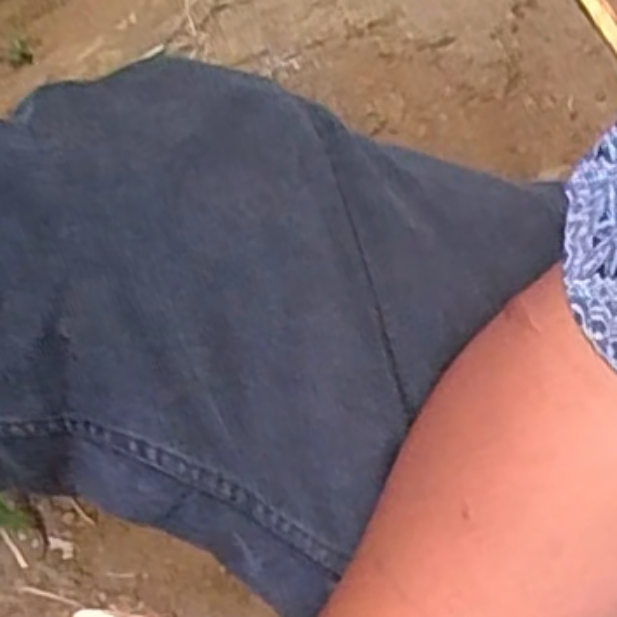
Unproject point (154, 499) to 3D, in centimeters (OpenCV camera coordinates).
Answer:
(-6.7, 8.3, 43.1)

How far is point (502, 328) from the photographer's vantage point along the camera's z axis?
1.109 feet

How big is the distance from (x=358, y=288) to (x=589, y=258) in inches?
3.69

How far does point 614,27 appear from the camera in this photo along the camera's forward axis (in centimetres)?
83.9

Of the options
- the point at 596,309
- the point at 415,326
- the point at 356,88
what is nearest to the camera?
the point at 596,309

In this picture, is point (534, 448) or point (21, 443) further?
point (21, 443)

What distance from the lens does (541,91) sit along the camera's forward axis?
787 millimetres

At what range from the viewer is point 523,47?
79.3 centimetres

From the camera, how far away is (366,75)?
2.345 feet

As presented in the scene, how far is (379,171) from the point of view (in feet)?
1.325

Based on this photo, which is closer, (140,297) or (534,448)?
(534,448)

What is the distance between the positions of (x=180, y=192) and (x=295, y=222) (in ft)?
0.150

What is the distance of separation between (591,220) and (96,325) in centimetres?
18.9

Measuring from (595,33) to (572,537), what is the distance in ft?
2.107

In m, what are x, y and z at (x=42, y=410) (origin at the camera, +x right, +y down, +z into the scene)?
(-0.111, 0.043, 0.416)

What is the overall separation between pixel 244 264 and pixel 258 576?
0.141 meters

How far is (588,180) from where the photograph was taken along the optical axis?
13.10 inches

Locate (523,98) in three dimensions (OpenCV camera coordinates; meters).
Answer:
(0.162, -0.157, 0.775)

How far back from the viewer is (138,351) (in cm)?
39.1

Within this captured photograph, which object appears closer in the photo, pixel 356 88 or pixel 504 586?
pixel 504 586

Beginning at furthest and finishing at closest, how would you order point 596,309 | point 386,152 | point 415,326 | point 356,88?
point 356,88 > point 386,152 > point 415,326 > point 596,309

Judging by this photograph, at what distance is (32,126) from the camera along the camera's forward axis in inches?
16.10

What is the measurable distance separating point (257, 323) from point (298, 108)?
0.093 metres
